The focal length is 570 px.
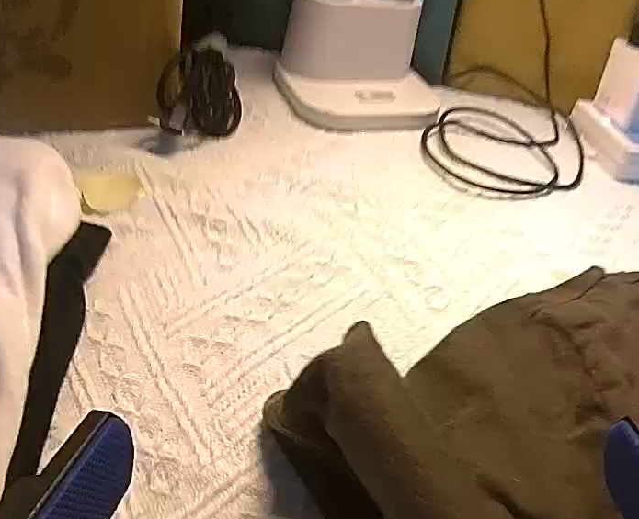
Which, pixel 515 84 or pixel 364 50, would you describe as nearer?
pixel 364 50

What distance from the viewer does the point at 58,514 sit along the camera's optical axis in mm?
79

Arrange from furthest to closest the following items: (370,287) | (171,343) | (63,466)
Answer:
(370,287), (171,343), (63,466)

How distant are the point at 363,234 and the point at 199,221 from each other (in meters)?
0.079

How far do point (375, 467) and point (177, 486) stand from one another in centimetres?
6.8

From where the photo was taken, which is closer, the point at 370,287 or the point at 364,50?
the point at 370,287

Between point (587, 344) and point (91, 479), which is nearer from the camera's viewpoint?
point (91, 479)

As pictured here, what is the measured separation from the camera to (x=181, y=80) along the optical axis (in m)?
0.312

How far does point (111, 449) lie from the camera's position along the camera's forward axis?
10.1cm

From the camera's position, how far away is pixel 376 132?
0.354 m

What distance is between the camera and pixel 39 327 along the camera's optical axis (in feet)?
0.619

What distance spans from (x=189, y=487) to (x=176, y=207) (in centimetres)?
14.5

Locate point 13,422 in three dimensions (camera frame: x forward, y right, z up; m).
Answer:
(0.160, -0.100, -0.052)

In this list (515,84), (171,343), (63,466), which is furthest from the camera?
(515,84)

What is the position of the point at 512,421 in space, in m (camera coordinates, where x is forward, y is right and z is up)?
(0.190, 0.068, -0.058)

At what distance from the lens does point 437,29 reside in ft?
1.316

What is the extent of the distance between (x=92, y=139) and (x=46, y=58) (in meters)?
0.056

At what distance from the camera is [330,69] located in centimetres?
36.8

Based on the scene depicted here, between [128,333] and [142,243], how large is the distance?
2.07 inches

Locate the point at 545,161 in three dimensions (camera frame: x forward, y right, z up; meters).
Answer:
(0.359, 0.152, 0.067)

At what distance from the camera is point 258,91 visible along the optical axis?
0.376 meters

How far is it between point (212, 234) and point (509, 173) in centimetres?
19.1

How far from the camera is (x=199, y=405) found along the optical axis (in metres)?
0.194
